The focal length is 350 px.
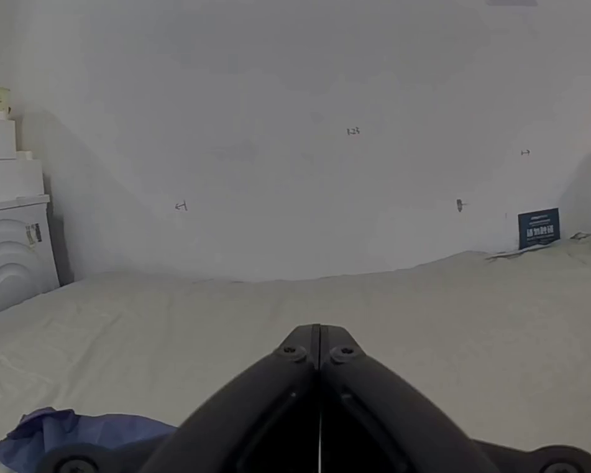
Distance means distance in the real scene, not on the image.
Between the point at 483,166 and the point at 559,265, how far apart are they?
439mm

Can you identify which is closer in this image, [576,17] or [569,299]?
[569,299]

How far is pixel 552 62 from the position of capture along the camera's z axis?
3.112 feet

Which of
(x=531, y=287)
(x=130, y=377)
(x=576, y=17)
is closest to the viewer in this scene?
(x=130, y=377)

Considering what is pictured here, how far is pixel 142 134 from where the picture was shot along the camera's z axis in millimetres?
1232

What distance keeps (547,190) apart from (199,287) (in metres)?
1.26

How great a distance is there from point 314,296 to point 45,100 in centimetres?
145.8

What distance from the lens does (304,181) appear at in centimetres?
117.3

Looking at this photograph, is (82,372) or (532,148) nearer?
(82,372)

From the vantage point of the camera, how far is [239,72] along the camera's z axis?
1.13m

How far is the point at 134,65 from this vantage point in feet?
3.88

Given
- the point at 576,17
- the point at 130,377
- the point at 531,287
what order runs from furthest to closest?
the point at 576,17
the point at 531,287
the point at 130,377

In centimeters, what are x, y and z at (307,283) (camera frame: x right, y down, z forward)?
(3.5, 14.5, 107.3)

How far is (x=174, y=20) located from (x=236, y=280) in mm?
1011

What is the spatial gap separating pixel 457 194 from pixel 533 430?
900 mm

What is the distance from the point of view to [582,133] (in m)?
0.98

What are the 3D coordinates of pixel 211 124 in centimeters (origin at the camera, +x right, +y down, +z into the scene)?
(-30.3, -38.8, 118.3)

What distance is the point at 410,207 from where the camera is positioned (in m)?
1.14

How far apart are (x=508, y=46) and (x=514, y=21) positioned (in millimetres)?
116

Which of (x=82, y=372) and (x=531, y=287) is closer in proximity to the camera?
(x=82, y=372)

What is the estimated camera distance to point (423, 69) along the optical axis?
1038 mm

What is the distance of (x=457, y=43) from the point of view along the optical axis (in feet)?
3.28

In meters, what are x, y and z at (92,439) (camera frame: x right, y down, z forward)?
(-0.288, 0.300, 0.404)
